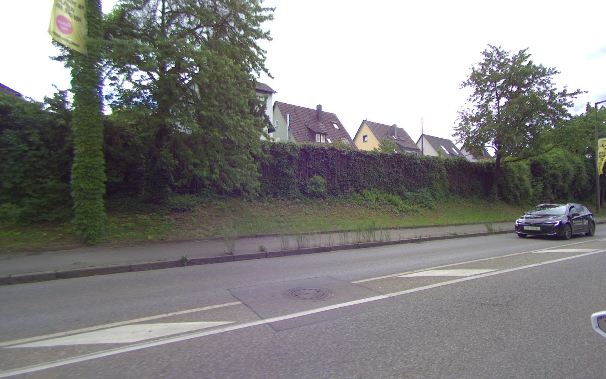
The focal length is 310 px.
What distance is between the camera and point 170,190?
13.0 m

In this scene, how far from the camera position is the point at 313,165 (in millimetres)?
17371

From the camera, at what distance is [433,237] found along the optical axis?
40.3 ft

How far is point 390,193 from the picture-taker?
19.7 meters

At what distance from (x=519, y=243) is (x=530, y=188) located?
21.2m

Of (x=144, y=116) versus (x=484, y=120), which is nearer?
(x=144, y=116)

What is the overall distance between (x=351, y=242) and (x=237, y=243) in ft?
12.1

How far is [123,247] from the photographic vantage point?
8185 millimetres

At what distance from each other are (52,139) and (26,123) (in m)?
0.74

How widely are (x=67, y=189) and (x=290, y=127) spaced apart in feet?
97.8

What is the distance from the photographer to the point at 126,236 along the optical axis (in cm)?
910

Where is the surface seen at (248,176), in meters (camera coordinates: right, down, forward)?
(-2.35, -0.62, 12.87)

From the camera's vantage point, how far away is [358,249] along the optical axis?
30.0 feet

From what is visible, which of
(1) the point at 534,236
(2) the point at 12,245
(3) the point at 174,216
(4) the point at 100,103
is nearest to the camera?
(2) the point at 12,245

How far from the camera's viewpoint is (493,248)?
9228mm

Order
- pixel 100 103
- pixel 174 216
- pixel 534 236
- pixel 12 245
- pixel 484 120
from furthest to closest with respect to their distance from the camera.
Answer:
pixel 484 120
pixel 534 236
pixel 174 216
pixel 100 103
pixel 12 245

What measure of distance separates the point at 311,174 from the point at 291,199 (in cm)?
240

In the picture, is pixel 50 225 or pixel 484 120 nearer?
pixel 50 225

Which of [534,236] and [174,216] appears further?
[534,236]

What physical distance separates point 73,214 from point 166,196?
3605mm

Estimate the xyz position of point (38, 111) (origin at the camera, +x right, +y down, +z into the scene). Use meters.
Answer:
(-7.90, -2.27, 9.21)

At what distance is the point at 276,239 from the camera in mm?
9998

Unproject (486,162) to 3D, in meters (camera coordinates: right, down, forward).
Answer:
(15.49, -2.37, 26.59)
